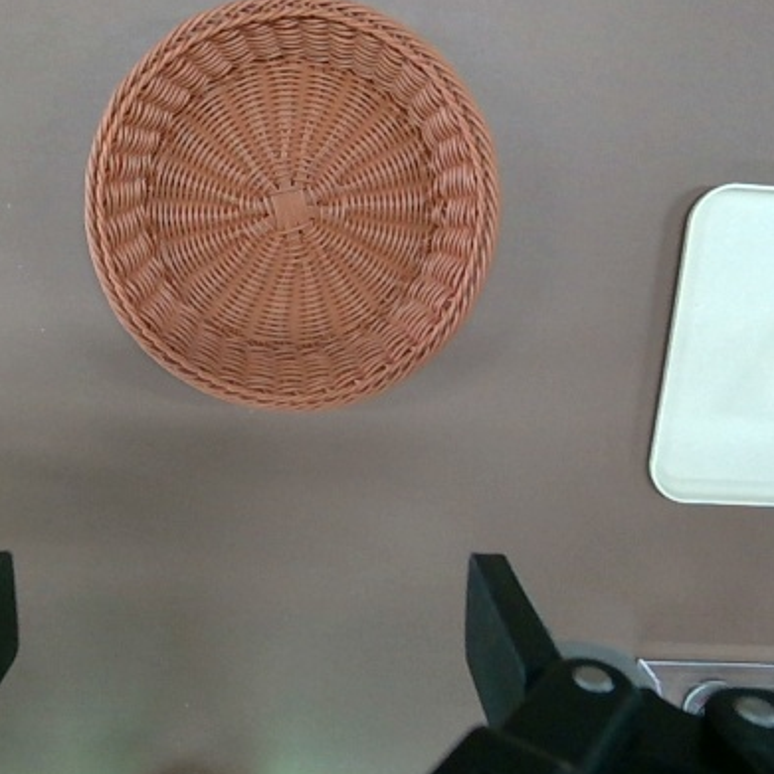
claw tip to the reddish-brown woven basket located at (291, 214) distance - 17.2 inches
